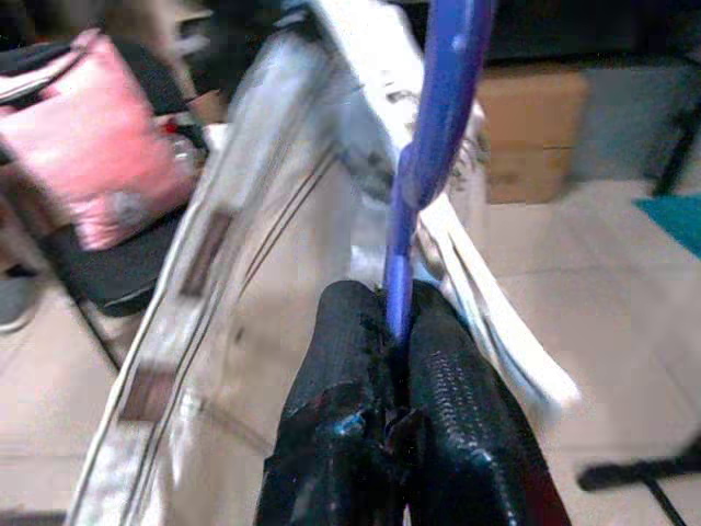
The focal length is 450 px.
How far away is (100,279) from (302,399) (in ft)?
3.001

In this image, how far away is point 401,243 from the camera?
7.9 cm

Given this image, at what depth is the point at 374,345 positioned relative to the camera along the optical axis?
0.070 m

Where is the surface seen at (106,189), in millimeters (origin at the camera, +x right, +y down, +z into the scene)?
(-488, -141, 888)

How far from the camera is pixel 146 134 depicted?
3.016ft

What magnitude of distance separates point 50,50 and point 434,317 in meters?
1.046

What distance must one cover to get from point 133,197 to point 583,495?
1.037m

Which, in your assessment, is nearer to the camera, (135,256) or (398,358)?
(398,358)

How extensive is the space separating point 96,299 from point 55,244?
0.229m

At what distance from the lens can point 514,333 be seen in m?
0.078

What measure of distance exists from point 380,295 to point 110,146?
0.959 metres

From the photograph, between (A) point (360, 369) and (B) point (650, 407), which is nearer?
(A) point (360, 369)

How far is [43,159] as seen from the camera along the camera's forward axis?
83.8 centimetres

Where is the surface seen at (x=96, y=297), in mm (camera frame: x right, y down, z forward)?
(-469, 72, 819)

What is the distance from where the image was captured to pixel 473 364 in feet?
0.212

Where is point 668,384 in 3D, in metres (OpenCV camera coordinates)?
(0.665, 0.260, 0.908)

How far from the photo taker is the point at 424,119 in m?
0.062

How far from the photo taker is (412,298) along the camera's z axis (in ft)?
0.280

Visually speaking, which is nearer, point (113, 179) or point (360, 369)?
point (360, 369)

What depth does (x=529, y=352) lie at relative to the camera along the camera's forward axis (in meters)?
0.077

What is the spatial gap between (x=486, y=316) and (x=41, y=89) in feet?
3.310
